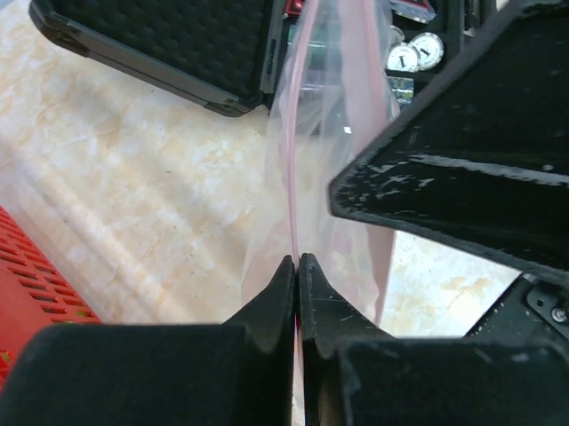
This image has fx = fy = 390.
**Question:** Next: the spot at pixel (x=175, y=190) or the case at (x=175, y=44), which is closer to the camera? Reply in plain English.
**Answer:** The case at (x=175, y=44), by the look of it.

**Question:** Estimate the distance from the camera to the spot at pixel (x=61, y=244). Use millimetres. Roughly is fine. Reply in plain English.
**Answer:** 443 mm from the camera.

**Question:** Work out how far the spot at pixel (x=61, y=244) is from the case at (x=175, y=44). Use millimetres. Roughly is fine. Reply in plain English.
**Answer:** About 256 mm, straight-line.

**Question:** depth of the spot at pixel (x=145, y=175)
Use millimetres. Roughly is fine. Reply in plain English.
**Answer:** Somewhere near 457 mm.

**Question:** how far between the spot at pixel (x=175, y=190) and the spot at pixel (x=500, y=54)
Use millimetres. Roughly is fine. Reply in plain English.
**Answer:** About 405 mm, straight-line.

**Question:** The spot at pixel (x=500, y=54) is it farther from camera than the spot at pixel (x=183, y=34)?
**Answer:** No.

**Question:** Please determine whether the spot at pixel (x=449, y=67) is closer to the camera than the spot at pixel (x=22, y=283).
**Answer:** Yes.

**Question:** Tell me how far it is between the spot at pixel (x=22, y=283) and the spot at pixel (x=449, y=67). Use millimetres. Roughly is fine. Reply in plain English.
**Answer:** Somewhere around 365 mm.

